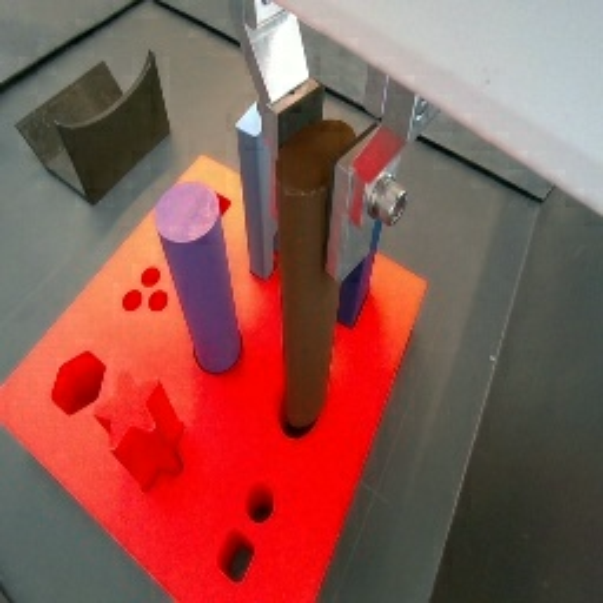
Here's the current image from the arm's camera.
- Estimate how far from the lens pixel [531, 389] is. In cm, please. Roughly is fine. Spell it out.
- twenty-six centimetres
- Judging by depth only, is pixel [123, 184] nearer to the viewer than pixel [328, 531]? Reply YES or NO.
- NO
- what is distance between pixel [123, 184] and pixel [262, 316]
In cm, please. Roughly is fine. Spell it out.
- twenty-four centimetres
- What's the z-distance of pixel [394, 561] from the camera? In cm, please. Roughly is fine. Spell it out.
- twenty-five centimetres
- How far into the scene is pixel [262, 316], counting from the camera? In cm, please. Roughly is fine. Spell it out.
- twenty-eight centimetres
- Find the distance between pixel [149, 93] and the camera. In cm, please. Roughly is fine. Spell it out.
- forty-one centimetres
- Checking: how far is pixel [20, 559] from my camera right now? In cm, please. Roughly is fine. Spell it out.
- twenty-five centimetres
